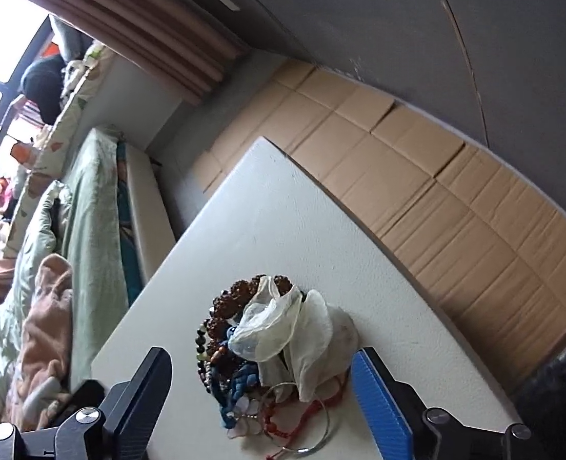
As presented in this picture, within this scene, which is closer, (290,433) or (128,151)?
(290,433)

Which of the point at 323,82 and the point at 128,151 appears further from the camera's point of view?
the point at 128,151

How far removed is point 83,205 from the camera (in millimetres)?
844

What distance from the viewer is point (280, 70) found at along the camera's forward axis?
1.294 m

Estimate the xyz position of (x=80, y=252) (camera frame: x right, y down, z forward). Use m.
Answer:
(-0.516, 0.043, 0.690)

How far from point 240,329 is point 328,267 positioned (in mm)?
75

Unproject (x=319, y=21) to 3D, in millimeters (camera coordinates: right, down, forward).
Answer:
(110, -582, 737)

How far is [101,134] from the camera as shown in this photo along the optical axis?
1.333 m

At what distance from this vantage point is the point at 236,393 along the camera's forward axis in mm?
193

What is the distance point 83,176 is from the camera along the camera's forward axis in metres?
1.036

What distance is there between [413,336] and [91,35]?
164.5cm

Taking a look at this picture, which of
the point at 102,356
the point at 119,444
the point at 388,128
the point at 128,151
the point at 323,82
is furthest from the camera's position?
the point at 128,151

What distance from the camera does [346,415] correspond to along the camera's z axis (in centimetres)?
16.7

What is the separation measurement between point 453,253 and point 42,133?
255.8 centimetres

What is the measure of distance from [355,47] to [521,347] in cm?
79.5

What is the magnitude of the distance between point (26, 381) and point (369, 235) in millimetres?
730

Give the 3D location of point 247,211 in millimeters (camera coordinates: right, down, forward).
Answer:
(-34, -18, 301)

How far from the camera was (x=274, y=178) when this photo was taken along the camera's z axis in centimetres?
29.3

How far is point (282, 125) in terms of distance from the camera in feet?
3.644

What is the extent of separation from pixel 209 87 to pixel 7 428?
1719 mm

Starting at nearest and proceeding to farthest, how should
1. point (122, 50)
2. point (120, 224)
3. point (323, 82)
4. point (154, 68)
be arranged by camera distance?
1. point (120, 224)
2. point (323, 82)
3. point (122, 50)
4. point (154, 68)

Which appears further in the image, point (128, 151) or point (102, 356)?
point (128, 151)

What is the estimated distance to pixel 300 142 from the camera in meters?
1.011
